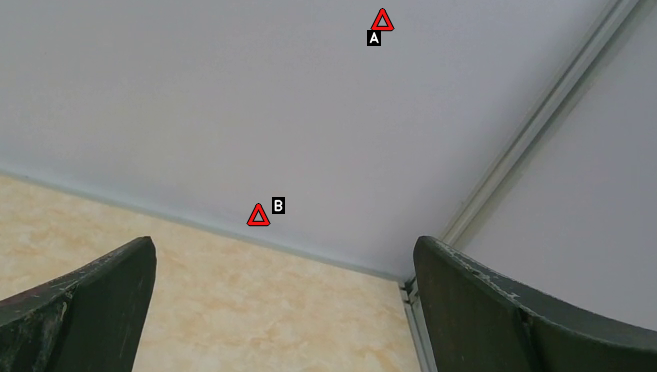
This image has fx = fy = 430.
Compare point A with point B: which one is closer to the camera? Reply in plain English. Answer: That's point A.
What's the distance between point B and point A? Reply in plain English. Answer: 35 cm
